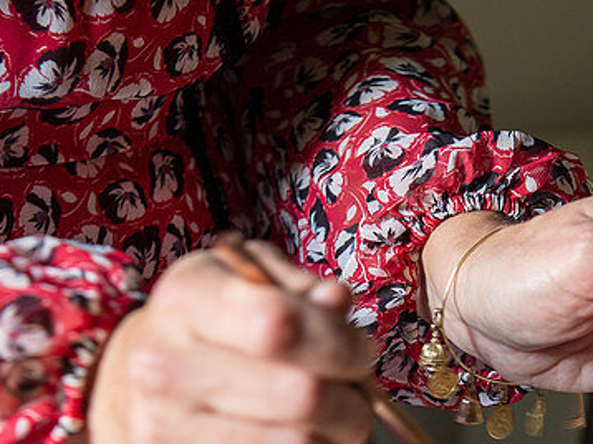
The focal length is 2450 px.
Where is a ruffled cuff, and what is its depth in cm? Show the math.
Pixel: (416, 217)
Opposite edges: (370, 330), (522, 135)
Span in pixels = √((522 - 370)² + (330 - 135)²) = 247 px
Actual span ≈ 10.0 cm
Distance = focal length × actual span / span in pixels = 2450 × 10.0 / 247 = 99.2 cm
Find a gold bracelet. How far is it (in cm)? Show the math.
Pixel: (462, 373)
Opposite edges: (459, 257), (497, 439)
Span in pixels = √((497 - 459)² + (439 - 257)²) = 186 px
Actual span ≈ 7.7 cm
Distance = focal length × actual span / span in pixels = 2450 × 7.7 / 186 = 101.4 cm
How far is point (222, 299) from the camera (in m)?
0.711
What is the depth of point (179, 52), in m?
0.973
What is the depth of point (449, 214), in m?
0.978
